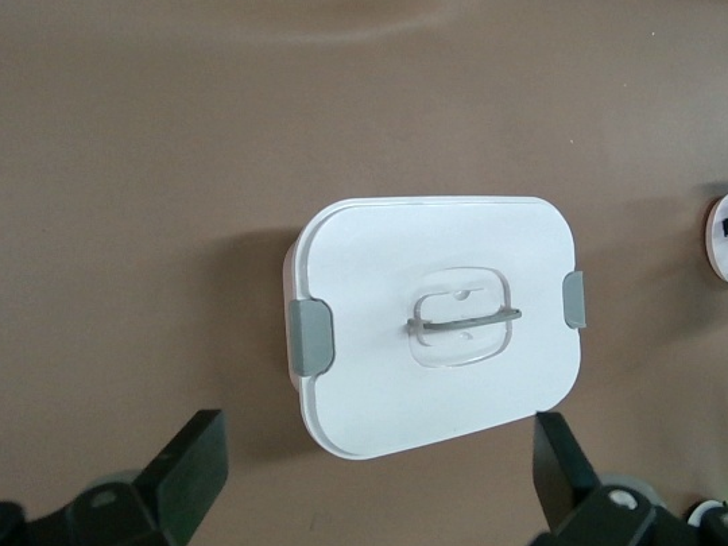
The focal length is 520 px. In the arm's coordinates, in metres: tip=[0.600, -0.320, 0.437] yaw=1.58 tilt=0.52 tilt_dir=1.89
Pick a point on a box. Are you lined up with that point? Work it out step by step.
Box: at (434, 318)
Where the gripper would land: (205, 329)
Offset right in the image ≈ 0.190 m
Offset up in the image ≈ 0.011 m
Image right, in the arm's axes = (cos(yaw), sin(yaw)) = (cos(1.58), sin(1.58)) = (-0.009, 1.000)
Image up, in the arm's axes = (-sin(yaw), cos(yaw)) = (-1.000, -0.009)
Move = offset right * image right + offset up * image up = 0.190 * (-0.009, 1.000) + 0.011 * (-1.000, -0.009) = (-0.013, 0.190) m
Target = tip + move = (0.600, -0.320) + (-0.013, 0.190) = (0.587, -0.130) m
Distance to move = sqrt((-0.013)^2 + 0.190^2) = 0.190 m
Lined up (within 0.02 m)? 0.190 >= 0.02, so no
